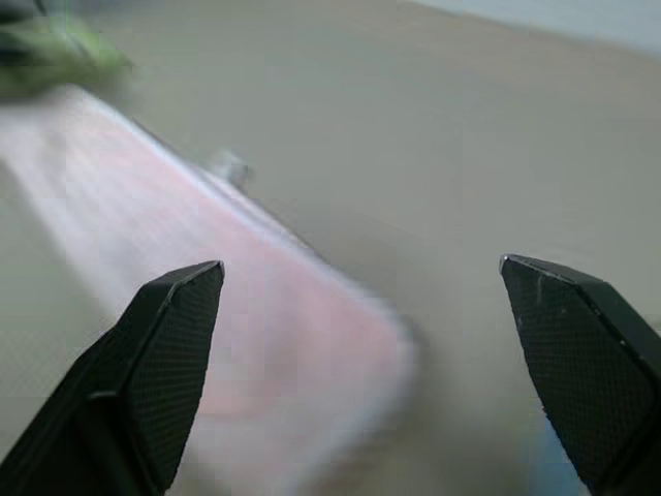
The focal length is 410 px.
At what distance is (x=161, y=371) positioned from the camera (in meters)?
0.067

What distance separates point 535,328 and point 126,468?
0.081 m

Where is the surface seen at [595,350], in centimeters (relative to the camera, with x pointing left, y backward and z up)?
(-4.5, -6.8, -1.8)

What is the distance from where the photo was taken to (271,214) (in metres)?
0.324

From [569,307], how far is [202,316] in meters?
0.074

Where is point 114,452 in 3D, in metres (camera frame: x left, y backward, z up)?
(0.031, -0.058, -0.030)

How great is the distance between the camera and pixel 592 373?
0.224 ft

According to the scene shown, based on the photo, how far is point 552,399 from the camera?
0.081 metres

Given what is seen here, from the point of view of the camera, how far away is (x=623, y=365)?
0.062 meters

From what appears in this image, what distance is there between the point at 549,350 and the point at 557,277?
0.015 metres

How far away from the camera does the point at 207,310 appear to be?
94 mm

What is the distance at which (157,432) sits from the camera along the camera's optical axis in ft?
0.215

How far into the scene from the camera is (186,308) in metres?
0.079

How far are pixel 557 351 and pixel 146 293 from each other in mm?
79

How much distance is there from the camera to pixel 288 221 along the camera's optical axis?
0.315m

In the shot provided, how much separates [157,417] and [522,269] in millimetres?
82

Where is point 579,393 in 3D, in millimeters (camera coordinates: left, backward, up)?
(-45, -72, -26)

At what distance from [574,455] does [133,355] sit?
3.07 inches
